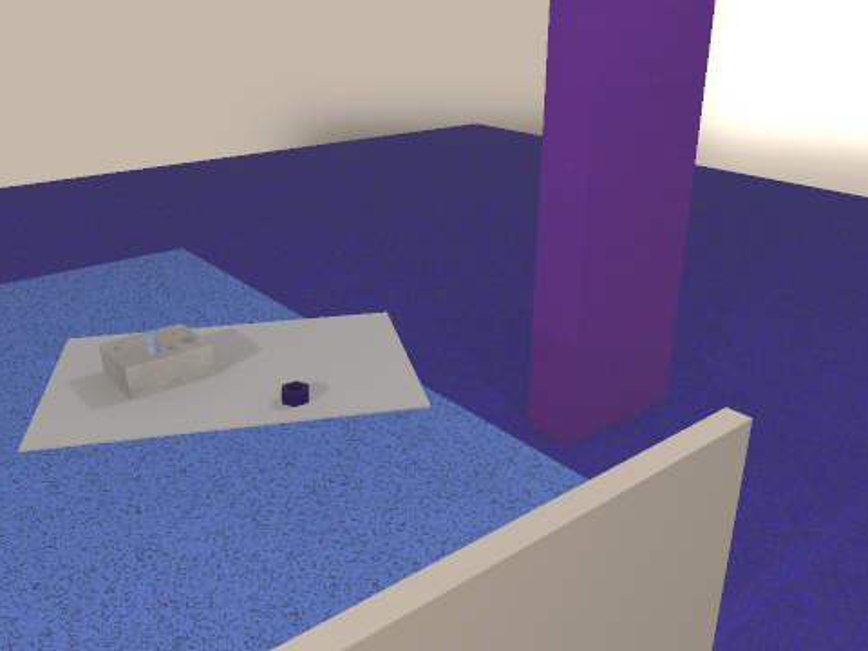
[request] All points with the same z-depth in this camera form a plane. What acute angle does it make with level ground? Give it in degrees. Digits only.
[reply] 67
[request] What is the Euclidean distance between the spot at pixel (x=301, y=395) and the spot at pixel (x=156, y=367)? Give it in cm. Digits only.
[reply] 14.8
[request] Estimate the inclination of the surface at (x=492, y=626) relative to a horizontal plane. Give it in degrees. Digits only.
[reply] 90
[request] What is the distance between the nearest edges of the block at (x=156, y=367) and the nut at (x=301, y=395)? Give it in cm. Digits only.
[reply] 9.1
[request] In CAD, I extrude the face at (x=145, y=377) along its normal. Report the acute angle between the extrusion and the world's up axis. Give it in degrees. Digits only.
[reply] 90
